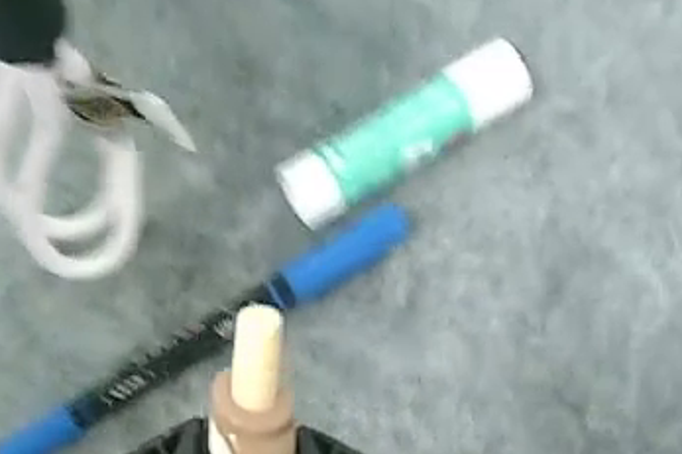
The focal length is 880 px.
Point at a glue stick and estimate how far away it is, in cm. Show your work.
Pixel: (480, 87)
Edge pixels: (290, 201), (523, 63)
Size in pixels = √((523 - 290)² + (201 - 63)²) = 271 px
Real size ≈ 8.4 cm
Depth = focal length × real size / size in pixels = 880 × 8.4 / 271 = 27.3 cm
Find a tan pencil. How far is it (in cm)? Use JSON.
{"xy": [252, 421], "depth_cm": 12.0}
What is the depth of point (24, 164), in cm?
28.5
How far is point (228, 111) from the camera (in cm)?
29.0
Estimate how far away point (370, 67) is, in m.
0.293
